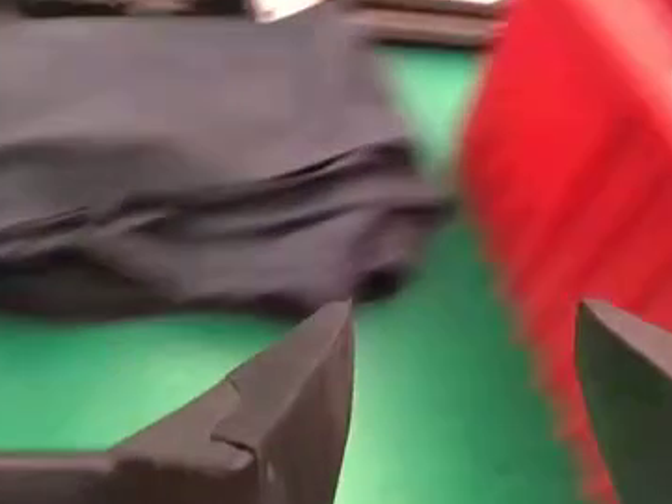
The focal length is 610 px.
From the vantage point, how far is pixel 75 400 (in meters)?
0.311

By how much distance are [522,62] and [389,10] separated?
0.256m

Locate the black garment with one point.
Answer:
(162, 138)

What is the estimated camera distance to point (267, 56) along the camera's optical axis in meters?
0.445

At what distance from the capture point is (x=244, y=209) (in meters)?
0.362

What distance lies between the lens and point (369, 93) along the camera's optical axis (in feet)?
1.436

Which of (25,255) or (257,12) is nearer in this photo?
(25,255)

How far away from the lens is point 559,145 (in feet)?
1.005

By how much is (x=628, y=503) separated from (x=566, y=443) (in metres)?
0.283

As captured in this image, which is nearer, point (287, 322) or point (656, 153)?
point (656, 153)

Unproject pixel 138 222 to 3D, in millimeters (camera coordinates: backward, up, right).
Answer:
(-344, 16, -107)

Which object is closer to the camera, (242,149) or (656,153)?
(656,153)

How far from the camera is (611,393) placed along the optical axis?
88mm

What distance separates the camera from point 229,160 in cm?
37.3

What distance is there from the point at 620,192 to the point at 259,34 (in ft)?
1.003

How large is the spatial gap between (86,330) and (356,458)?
0.515 feet

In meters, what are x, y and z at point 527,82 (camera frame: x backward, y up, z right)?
(-0.326, 0.095, 0.107)

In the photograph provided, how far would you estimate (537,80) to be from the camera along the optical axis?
31.7 centimetres
